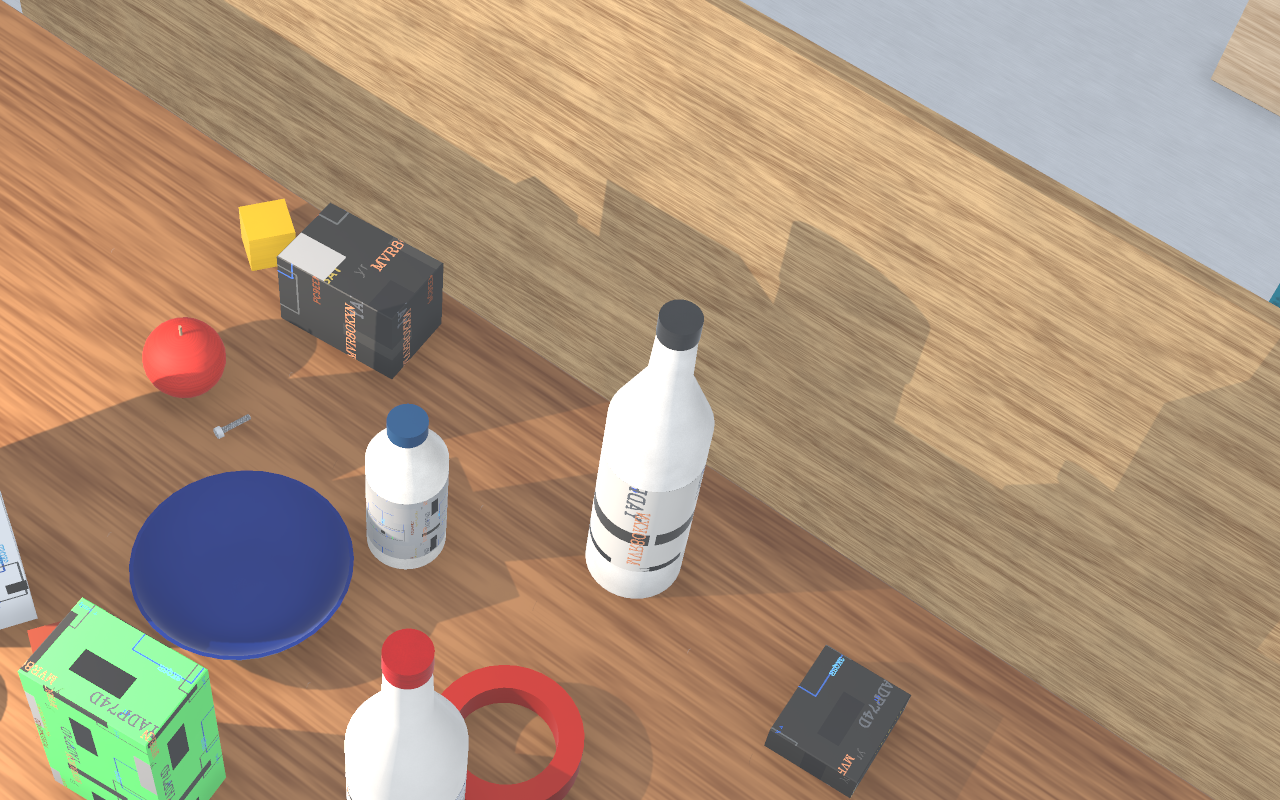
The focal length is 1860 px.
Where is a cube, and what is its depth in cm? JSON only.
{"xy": [265, 232], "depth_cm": 156.1}
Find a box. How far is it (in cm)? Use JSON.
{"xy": [837, 720], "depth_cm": 136.1}
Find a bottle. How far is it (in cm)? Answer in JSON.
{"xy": [652, 464], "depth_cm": 128.8}
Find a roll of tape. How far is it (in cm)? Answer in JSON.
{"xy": [540, 702], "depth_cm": 135.2}
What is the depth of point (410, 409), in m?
1.329
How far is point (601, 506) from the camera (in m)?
1.368
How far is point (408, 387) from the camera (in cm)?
153.1
